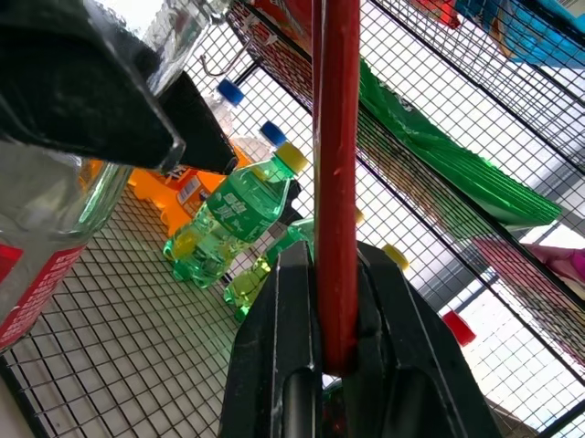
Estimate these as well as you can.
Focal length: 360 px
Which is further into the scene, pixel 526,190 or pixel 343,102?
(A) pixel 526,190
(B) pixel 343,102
A
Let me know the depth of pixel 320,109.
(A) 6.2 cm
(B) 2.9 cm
A
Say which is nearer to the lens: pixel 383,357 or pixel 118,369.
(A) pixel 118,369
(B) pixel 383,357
B
